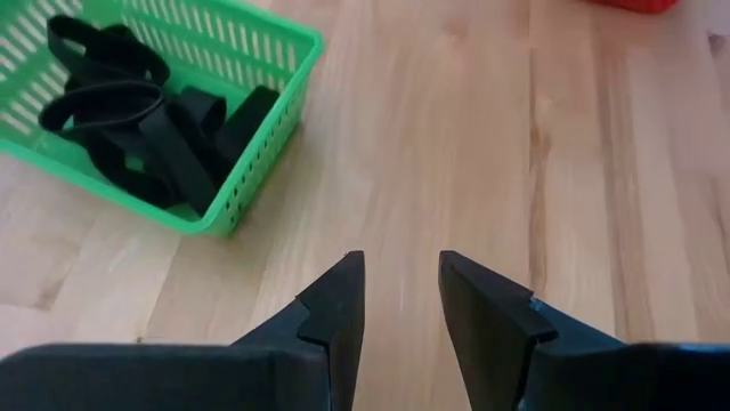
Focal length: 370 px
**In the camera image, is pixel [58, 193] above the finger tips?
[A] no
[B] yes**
[B]

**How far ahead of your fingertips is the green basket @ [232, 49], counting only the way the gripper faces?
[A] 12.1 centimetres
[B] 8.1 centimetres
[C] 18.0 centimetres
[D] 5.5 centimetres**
[A]

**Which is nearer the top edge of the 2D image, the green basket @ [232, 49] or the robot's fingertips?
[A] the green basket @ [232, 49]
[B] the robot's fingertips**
[A]

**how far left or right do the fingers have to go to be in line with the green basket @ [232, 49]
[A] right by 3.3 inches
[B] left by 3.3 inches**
[B]

